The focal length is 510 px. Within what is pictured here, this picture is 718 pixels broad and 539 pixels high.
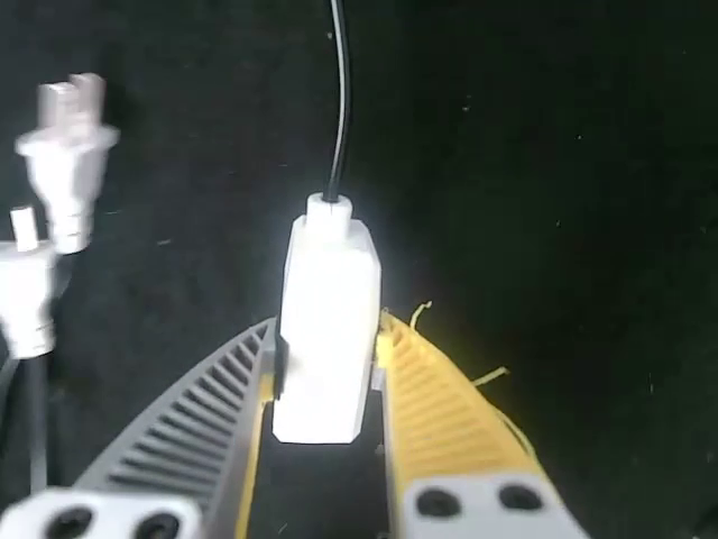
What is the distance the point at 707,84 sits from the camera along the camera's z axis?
154 mm

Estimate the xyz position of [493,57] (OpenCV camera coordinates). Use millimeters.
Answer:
(43, -60, 151)

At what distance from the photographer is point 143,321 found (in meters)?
0.177

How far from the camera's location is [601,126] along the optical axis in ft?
0.517

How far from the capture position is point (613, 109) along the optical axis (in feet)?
0.511

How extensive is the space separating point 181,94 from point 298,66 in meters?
0.036

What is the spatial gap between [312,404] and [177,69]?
4.07 inches

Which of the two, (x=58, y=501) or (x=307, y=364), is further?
(x=307, y=364)

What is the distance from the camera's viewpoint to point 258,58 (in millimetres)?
150

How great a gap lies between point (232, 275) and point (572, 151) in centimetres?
11.6

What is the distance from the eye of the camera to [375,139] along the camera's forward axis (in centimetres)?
15.8

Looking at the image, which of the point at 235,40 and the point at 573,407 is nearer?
the point at 235,40

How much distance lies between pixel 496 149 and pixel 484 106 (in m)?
0.014

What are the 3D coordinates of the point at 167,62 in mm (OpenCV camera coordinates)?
(-52, -59, 150)

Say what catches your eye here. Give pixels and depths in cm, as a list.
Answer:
- white outlet socket (324, 325): 12.0 cm

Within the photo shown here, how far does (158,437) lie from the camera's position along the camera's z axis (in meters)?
0.088

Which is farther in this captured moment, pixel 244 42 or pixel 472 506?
pixel 244 42

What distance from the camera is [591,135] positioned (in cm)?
15.8
